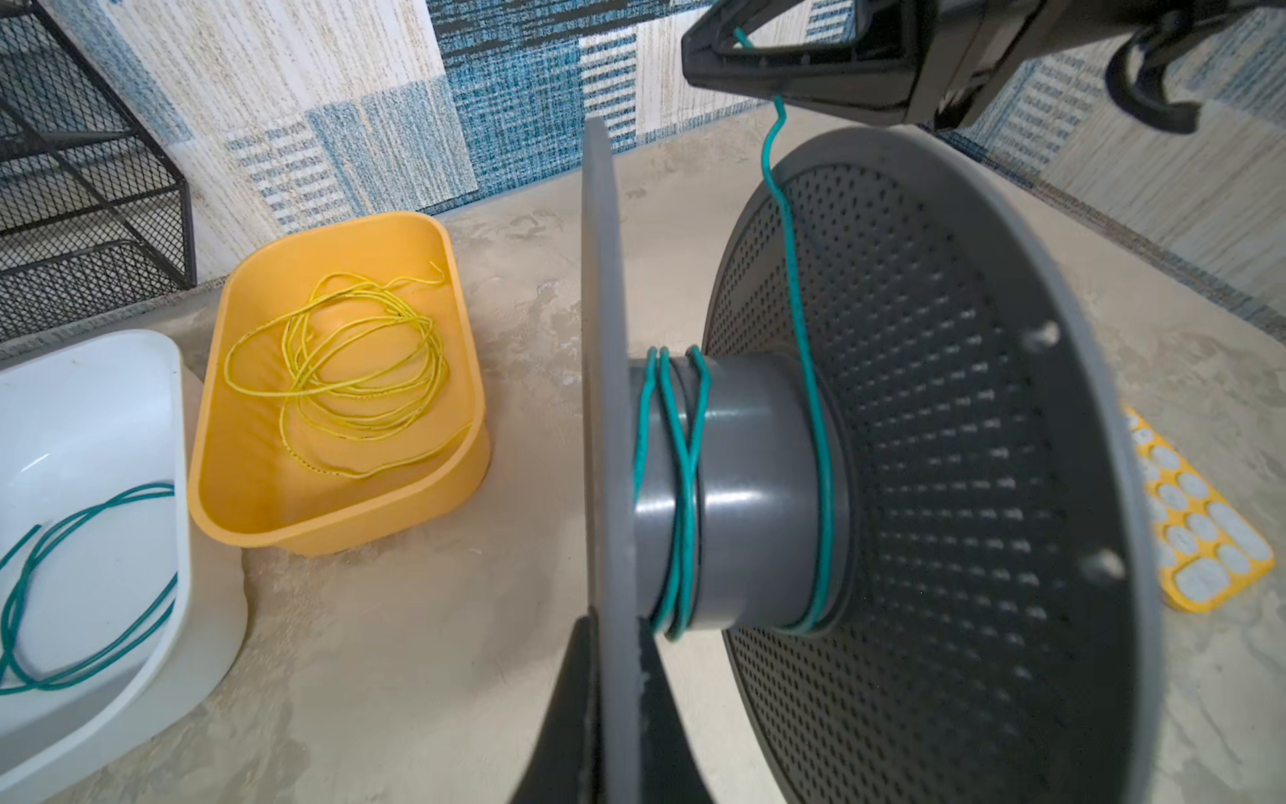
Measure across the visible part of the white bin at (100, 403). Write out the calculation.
Physical span ≈ 24.1 cm
Opposite edges: (123, 331), (123, 754)
Span in pixels = 754 − 331 = 423 px
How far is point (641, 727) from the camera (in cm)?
6.4
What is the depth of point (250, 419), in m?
0.304
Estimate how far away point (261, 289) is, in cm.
35.2
